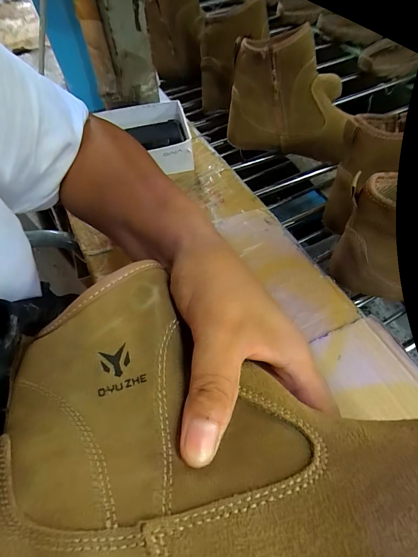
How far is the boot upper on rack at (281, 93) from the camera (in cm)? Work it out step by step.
Endpoints: (306, 23), (306, 157)
Real span ≈ 19.6 cm
Apparent span = 157 − 23 = 134 px
Focal length ≈ 300 px
Depth = focal length × real span / apparent span = 300 × 19.6 / 134 = 43.9 cm
